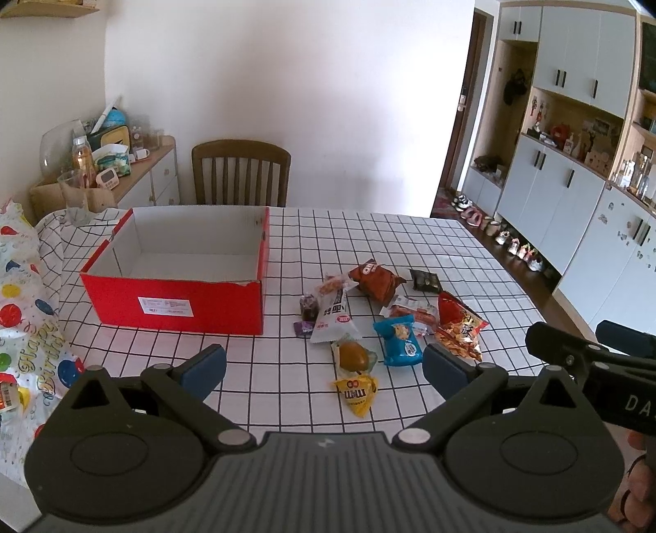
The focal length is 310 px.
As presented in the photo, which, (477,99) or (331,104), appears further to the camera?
(477,99)

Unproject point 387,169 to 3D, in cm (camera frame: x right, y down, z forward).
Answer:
(29.1, -48.6, 135.6)

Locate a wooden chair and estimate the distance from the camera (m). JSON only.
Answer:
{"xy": [241, 172], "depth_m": 1.242}

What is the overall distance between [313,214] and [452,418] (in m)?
0.70

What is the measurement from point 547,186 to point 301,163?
1.89 m

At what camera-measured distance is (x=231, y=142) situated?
3.775 feet

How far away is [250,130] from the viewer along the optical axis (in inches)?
45.86

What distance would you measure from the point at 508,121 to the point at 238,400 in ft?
11.25

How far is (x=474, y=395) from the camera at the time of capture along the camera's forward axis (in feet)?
0.24

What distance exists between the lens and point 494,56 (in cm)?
208.4

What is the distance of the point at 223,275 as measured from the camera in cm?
52.5

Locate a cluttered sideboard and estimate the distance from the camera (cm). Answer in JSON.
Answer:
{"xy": [144, 172], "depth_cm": 84.8}

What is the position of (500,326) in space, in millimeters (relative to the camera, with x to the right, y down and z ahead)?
(325, 98, 496)

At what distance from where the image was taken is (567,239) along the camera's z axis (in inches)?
65.77

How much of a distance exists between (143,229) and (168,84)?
882mm

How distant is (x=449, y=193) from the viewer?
302.6cm

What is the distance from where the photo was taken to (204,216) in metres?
0.52

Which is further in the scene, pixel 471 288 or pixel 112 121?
pixel 112 121

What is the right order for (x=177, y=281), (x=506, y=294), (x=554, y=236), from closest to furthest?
(x=177, y=281), (x=506, y=294), (x=554, y=236)
